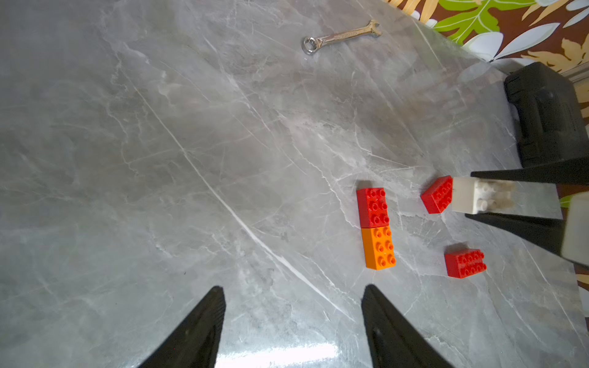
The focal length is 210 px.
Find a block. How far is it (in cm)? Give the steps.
Location: (379, 247)
Endpoints: (364, 250), (393, 245)
Size in the image = sqrt((393 - 364)^2 + (250 - 245)^2) = 29 px
Real size: about 3.8 cm
Distance = focal length * real size / size in the image = 210 * 3.8 / 29 = 27.5 cm
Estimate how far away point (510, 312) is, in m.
0.37
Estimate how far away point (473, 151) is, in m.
0.42
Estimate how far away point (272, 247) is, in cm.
23.0
